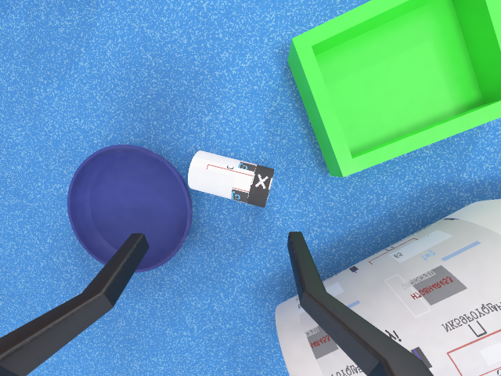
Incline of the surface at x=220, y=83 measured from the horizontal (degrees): 0
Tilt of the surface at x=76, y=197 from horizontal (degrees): 80
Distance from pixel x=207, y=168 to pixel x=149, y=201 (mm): 61
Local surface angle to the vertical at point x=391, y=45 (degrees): 90
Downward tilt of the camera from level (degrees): 83
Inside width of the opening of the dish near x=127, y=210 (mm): 86
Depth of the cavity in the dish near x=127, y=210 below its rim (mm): 12
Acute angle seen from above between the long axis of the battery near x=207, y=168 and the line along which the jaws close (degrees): 15
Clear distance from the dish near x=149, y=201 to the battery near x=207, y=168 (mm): 4
